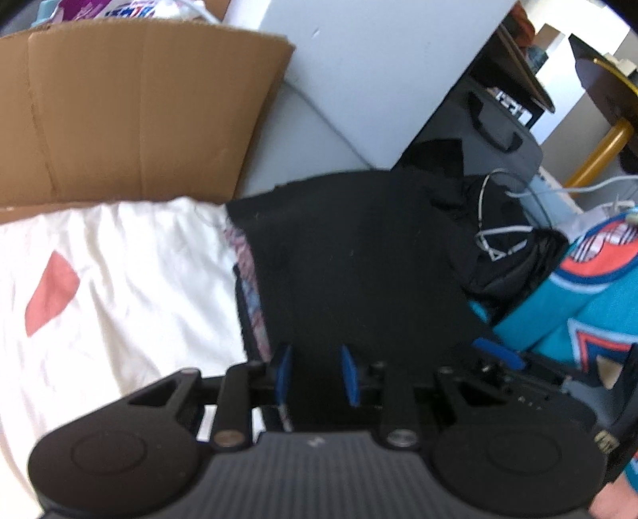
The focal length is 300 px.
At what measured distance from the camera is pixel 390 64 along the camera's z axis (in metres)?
0.250

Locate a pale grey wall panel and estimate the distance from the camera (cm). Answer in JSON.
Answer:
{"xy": [378, 72], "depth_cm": 25.9}

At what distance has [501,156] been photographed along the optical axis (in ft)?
1.603

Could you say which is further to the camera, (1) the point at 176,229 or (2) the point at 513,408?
(1) the point at 176,229

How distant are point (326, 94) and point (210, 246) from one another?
0.203 meters

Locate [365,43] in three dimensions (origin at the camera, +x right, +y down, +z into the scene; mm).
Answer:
(50, -240, 227)

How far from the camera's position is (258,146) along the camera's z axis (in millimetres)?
303

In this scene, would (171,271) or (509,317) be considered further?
(509,317)

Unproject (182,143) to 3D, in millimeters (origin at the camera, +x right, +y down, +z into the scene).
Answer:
(-131, -130, 241)

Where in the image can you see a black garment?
(359, 259)

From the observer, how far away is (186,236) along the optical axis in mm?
253

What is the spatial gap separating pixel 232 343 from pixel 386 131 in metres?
0.301

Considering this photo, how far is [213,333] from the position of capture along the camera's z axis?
23.0 cm

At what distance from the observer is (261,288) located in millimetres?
186

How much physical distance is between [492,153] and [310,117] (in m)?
0.429

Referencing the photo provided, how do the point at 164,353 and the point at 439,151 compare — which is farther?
the point at 439,151

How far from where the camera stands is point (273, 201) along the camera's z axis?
0.235 m

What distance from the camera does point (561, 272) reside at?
0.239 m

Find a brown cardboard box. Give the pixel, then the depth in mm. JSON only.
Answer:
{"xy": [131, 112], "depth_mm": 192}

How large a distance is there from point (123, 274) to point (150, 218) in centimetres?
6.0

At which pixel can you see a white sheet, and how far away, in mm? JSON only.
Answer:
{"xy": [119, 287], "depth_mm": 214}
